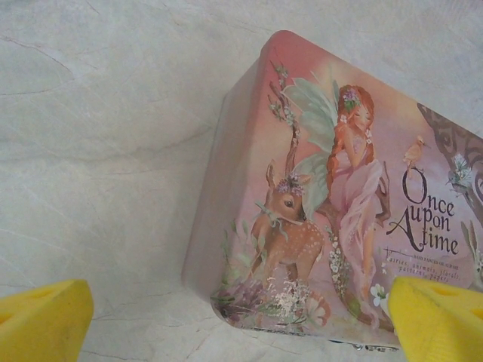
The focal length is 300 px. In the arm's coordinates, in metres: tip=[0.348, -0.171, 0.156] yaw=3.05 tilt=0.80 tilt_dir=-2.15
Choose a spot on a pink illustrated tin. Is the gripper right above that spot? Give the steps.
Pink illustrated tin: pixel (343, 188)
Spot straight below the gripper: (156, 271)
Offset right in the picture: about 0.095 m
Offset up in the picture: about 0.051 m
Picture right, in the arm's axes = (cos(yaw), sin(yaw)) = (cos(3.05), sin(3.05)) = (-0.996, 0.091)
Picture up, in the arm's axes = (-sin(yaw), cos(yaw)) = (-0.091, -0.996)
Move = offset right * picture right + offset up * picture up = 0.095 * (-0.996, 0.091) + 0.051 * (-0.091, -0.996) = (-0.099, -0.042) m
Target = tip + move = (0.348, -0.171) + (-0.099, -0.042) = (0.249, -0.213) m
Length of the move = sqrt((-0.099)^2 + (-0.042)^2) = 0.108 m
Lined up (within 0.02 m)? 0.108 >= 0.02, so no
